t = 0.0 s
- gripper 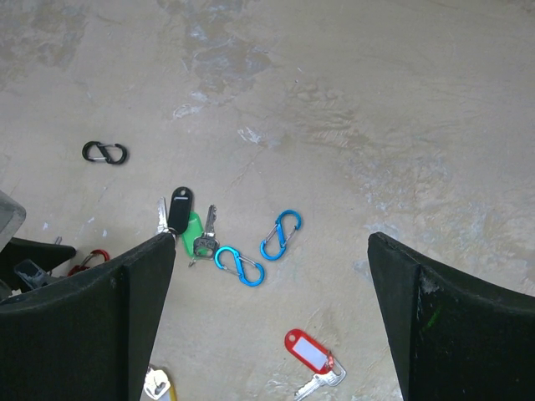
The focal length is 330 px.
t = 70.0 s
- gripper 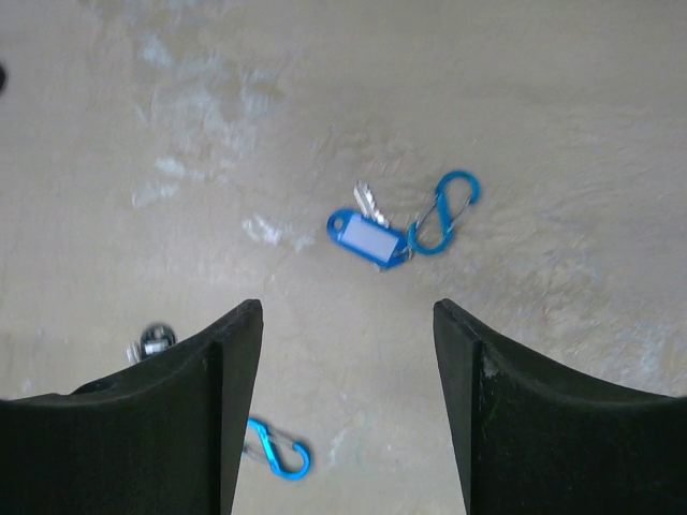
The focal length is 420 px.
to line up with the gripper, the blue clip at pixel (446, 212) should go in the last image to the left.
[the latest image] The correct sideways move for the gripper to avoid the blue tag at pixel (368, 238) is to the left.
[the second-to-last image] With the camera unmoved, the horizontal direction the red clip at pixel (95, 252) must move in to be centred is right.
